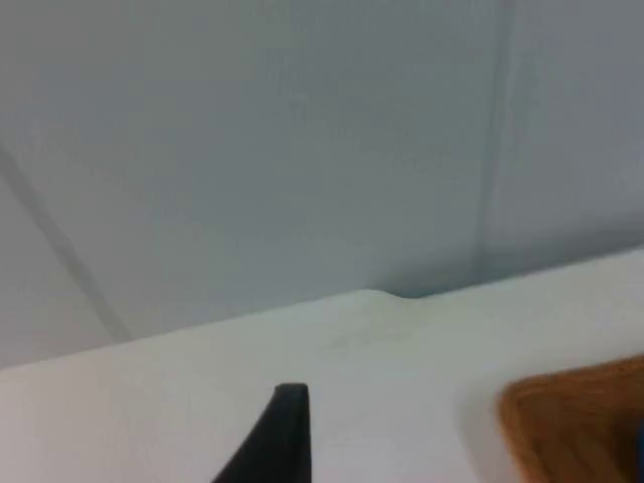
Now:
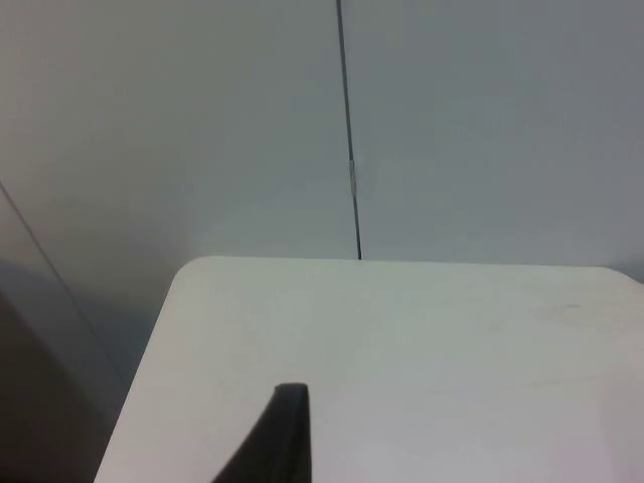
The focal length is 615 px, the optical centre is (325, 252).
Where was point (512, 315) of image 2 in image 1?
[270, 351]
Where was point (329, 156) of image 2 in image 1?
[10, 241]
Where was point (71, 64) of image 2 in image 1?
out of view
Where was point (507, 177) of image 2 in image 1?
[222, 218]
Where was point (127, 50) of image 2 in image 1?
out of view
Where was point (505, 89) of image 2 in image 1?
[179, 136]
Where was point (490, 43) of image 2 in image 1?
[140, 95]
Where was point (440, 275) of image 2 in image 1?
[192, 325]
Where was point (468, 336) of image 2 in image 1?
[228, 388]
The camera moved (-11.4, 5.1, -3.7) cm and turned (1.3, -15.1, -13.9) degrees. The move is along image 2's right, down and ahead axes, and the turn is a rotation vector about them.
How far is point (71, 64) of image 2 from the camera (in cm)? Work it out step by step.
Match in image 1: out of view, so can't triangulate
Estimated depth ≈ 55.0 cm
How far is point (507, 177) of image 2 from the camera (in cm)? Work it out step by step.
Match in image 1: (222, 218)
Lens distortion: small
Corrected for the turn = (222, 218) rotated by (-1.3, 15.1, 13.9) degrees = (393, 228)
Parallax in x = 393 − 507 = -114 px
Pixels from centre = 393 − 325 = 68 px
Depth = (focal length × move right − pixels from centre × move ahead) / parallax = (615 × (-11.4) − 68 × (-3.7)) / (-114) = (-7011 − (-251.6)) / (-114) = -6759.4 / (-114) = 59.3 cm
